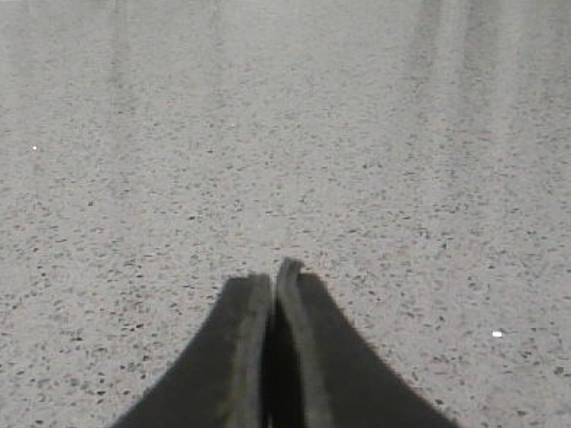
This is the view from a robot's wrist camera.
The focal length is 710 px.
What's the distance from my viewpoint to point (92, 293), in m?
approximately 0.255 meters

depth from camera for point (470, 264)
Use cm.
approximately 26.5 centimeters

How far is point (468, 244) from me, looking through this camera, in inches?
approximately 10.9 inches

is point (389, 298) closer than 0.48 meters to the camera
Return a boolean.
true

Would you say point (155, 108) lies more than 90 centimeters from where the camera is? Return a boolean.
false

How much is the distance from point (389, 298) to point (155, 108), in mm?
approximately 215 millimeters

